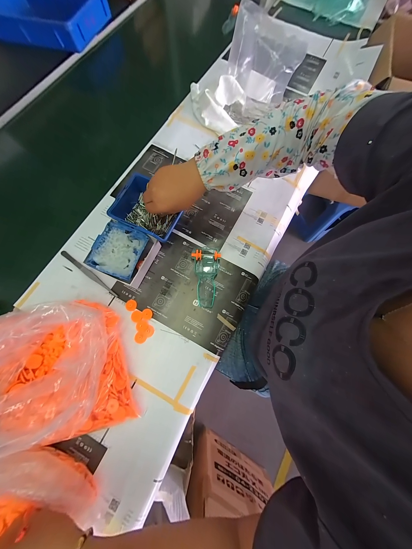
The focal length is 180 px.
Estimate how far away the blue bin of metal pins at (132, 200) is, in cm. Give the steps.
Opposite edges: (119, 193), (175, 224)
Real size across the view: about 13.6 cm
Size in the image = sqrt((175 - 119)^2 + (224 - 193)^2) = 64 px
Distance = focal length * real size / size in the image = 180 * 13.6 / 64 = 38.2 cm
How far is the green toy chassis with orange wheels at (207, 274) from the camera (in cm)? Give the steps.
Opposite edges: (205, 247), (205, 308)
Real size across the view: about 12.9 cm
Size in the image = 308 - 247 = 61 px
Distance = focal length * real size / size in the image = 180 * 12.9 / 61 = 38.1 cm
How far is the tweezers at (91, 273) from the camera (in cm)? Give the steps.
Opposite edges: (61, 251), (118, 297)
Real size across the view: about 15.1 cm
Size in the image = sqrt((118 - 61)^2 + (297 - 251)^2) = 73 px
Distance = focal length * real size / size in the image = 180 * 15.1 / 73 = 37.2 cm
